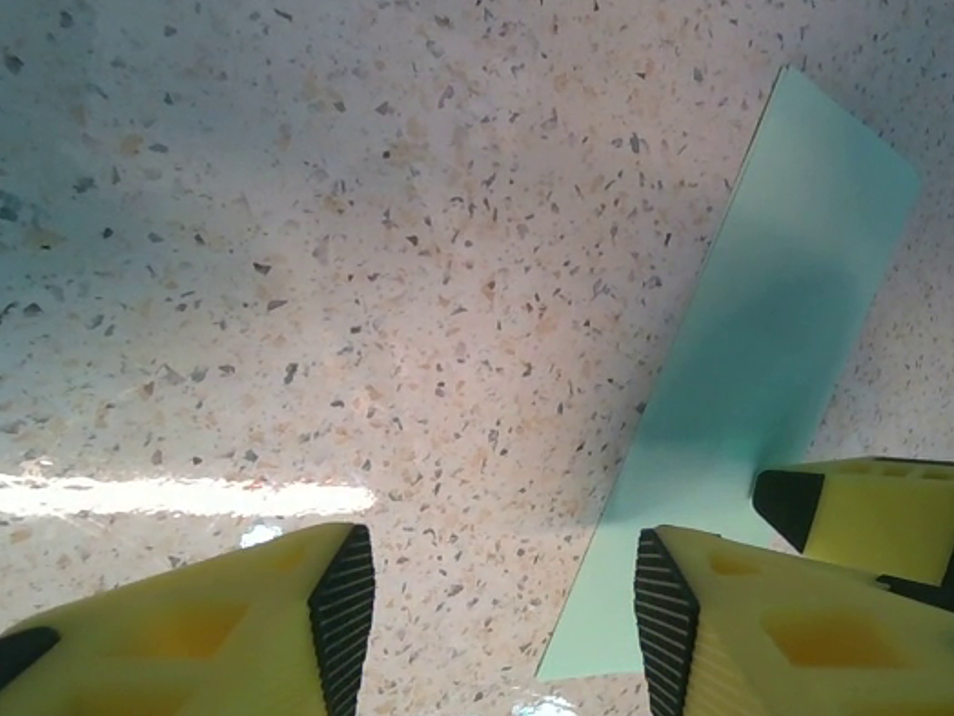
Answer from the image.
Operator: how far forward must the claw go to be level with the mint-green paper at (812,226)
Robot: 14.7 cm in the pointing direction.
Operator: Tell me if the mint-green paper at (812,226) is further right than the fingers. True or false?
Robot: True.
